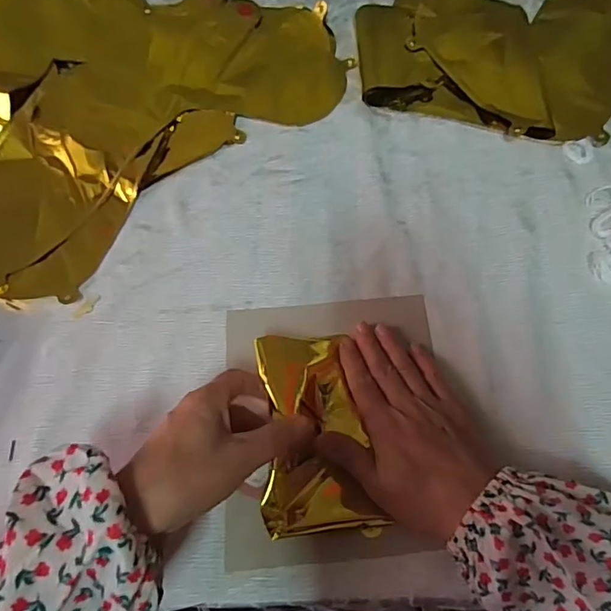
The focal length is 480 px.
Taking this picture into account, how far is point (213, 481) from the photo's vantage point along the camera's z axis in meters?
0.26

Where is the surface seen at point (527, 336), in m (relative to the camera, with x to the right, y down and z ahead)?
(0.177, 0.025, 0.372)

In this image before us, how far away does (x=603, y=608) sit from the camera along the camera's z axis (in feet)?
0.78

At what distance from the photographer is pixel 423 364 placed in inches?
14.29

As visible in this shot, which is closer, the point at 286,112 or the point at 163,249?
the point at 163,249

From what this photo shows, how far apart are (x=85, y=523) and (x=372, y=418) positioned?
0.616 feet

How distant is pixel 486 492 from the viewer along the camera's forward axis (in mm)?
277

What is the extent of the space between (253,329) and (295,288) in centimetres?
5.0

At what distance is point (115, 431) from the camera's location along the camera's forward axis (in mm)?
357

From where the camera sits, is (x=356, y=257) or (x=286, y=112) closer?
(x=356, y=257)

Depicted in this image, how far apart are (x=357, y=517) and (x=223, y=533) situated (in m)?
0.09

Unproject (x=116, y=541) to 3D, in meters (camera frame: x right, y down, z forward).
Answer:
(-0.083, 0.105, 0.215)

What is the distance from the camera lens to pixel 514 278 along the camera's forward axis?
399mm

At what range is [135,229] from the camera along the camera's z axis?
0.44m

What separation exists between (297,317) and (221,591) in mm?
203

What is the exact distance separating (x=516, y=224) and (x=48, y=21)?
53.0 centimetres

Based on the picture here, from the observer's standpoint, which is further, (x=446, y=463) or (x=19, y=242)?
(x=19, y=242)

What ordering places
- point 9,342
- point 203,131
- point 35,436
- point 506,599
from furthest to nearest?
point 203,131 → point 9,342 → point 35,436 → point 506,599

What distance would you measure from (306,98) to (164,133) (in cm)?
14.5

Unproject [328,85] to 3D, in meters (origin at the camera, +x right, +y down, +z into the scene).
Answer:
(0.025, -0.224, 0.497)

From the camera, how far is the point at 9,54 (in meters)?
0.52

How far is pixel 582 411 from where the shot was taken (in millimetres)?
348

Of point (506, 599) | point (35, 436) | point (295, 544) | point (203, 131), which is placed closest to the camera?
point (506, 599)
